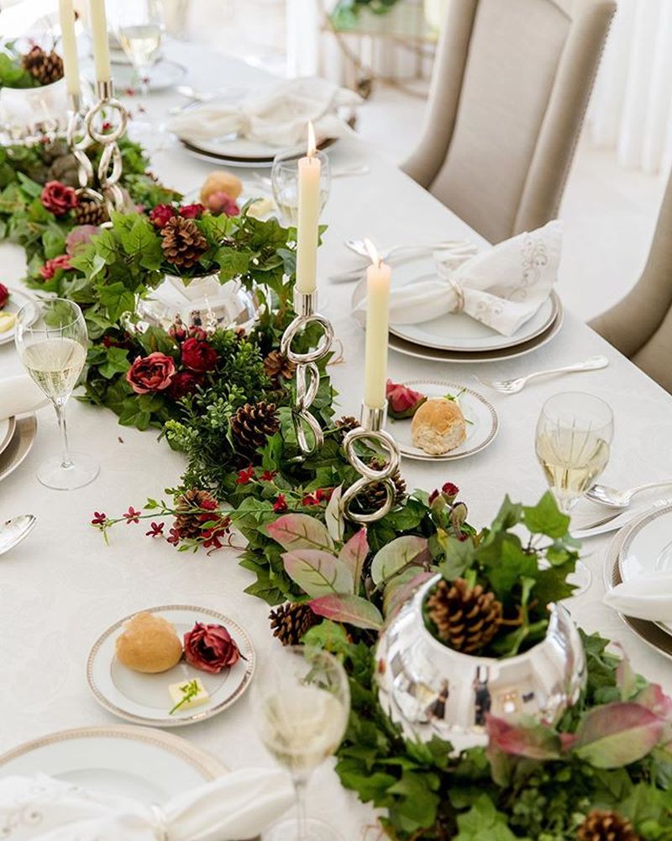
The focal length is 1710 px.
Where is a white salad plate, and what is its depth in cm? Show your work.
Pixel: (464, 323)
Opposite edges: (393, 288), (539, 335)
Apparent size = sqrt((539 - 393)^2 + (335 - 288)^2) = 153 px
Actual size ≈ 20.4 cm
Depth = focal length * actual size / apparent size = 1710 * 20.4 / 153 = 228.0 cm
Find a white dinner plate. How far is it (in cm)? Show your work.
Pixel: (481, 354)
Opposite edges: (392, 349), (559, 332)
Apparent size = sqrt((559 - 392)^2 + (349 - 332)^2) = 168 px
Actual size ≈ 21.8 cm
Depth = focal length * actual size / apparent size = 1710 * 21.8 / 168 = 221.9 cm
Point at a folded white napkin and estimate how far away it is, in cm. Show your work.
Pixel: (480, 282)
Opposite edges: (354, 316), (559, 261)
Apparent size = sqrt((559 - 354)^2 + (316 - 261)^2) = 212 px
Actual size ≈ 28.5 cm
Depth = focal length * actual size / apparent size = 1710 * 28.5 / 212 = 229.9 cm
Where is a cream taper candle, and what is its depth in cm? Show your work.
Pixel: (308, 219)
Opposite edges: (307, 293), (310, 123)
Apparent size = sqrt((310 - 307)^2 + (293 - 123)^2) = 170 px
Actual size ≈ 17.8 cm
Depth = focal length * actual size / apparent size = 1710 * 17.8 / 170 = 179.0 cm
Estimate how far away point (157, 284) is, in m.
2.071
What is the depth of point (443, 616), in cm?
154.1
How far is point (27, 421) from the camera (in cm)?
207.8
